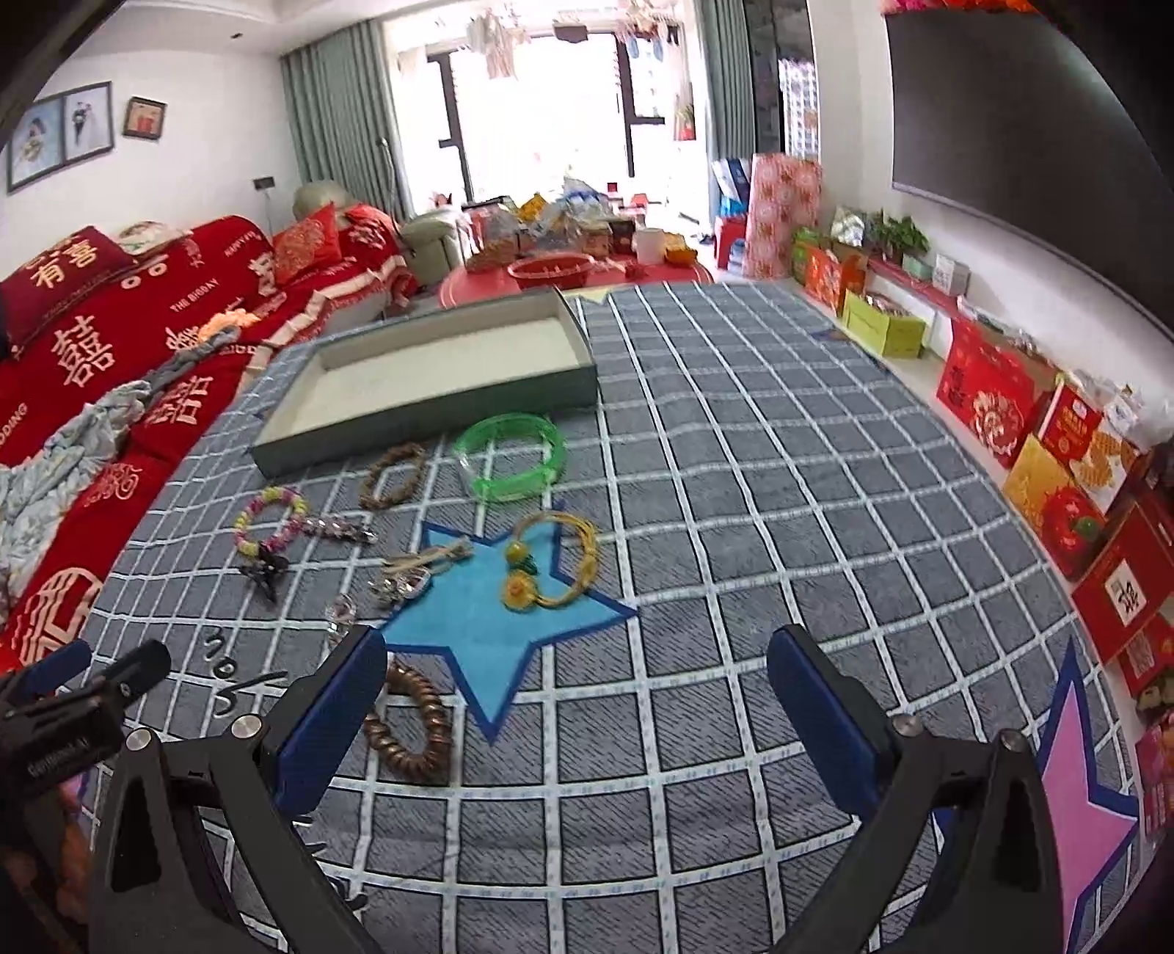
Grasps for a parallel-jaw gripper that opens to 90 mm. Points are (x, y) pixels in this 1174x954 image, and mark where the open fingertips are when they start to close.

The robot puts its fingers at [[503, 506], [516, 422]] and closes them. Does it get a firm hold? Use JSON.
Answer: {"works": false, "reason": "blocked"}

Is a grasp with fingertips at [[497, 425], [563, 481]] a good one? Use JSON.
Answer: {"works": false, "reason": "blocked"}

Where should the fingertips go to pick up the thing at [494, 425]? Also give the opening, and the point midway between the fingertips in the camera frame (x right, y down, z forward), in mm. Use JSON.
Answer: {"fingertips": [[445, 474], [577, 443]], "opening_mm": 90, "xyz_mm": [-42, -28, 297]}

